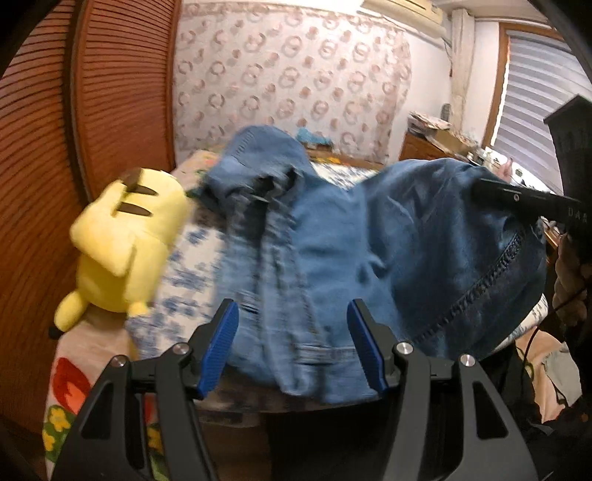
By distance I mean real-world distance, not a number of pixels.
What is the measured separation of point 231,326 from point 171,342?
9.8 cm

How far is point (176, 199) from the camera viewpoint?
21.31 inches

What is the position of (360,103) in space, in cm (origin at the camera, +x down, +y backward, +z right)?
(-137.5, -181.3, 64.4)

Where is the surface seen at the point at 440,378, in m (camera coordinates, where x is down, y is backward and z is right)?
(0.049, -0.060, 0.054)

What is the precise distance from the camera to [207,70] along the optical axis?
147.1 centimetres

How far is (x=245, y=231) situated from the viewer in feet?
0.687

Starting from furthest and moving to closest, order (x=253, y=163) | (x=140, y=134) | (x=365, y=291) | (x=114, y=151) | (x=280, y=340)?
(x=140, y=134) > (x=114, y=151) > (x=253, y=163) > (x=365, y=291) > (x=280, y=340)

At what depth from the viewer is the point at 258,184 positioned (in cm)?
21.4

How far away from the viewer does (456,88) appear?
1.400m

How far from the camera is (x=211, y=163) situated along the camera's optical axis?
1096 millimetres

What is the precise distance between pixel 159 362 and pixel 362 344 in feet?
0.277

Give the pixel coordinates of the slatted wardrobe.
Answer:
(44, 148)

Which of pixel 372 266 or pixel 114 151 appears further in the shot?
pixel 114 151

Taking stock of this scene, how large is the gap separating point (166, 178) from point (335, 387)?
0.611 metres

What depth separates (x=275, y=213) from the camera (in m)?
0.220

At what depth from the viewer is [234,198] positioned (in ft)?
0.868

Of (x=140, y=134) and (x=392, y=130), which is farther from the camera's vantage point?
(x=392, y=130)

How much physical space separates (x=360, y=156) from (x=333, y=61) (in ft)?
3.385
